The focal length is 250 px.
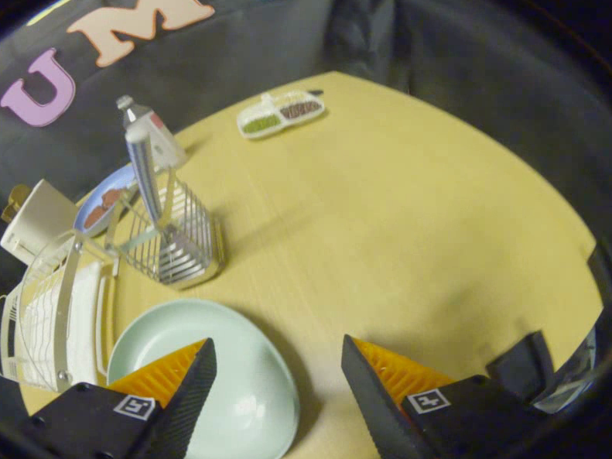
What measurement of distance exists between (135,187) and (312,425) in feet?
1.69

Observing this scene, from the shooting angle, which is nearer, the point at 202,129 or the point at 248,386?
the point at 248,386

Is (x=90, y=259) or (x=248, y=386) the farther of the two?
(x=90, y=259)

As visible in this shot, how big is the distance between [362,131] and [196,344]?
0.36 metres

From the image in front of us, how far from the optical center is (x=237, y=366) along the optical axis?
0.576ft

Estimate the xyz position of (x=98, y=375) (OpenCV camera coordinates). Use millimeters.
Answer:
(-248, 200, 176)

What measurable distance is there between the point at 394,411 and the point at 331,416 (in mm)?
111

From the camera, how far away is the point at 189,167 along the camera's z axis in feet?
1.37

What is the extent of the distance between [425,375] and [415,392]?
0.02 m

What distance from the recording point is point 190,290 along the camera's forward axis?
24.3cm

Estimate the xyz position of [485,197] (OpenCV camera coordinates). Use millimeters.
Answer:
(194, -43, 221)

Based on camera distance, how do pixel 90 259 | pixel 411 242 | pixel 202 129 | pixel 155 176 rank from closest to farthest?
pixel 155 176, pixel 411 242, pixel 90 259, pixel 202 129

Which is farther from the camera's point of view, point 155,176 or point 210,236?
point 210,236

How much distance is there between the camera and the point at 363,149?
0.32 meters

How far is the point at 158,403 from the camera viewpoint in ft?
0.19

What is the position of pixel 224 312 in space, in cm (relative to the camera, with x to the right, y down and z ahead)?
(-6.6, 7.8, 19.2)

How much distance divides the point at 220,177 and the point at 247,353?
0.29 meters

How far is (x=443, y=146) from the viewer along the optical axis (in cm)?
28.5

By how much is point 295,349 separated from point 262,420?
76 millimetres

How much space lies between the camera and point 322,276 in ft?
0.71

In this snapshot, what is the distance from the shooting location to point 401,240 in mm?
219

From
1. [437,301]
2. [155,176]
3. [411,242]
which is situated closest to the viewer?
[155,176]

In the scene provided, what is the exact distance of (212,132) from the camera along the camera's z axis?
1.622 feet
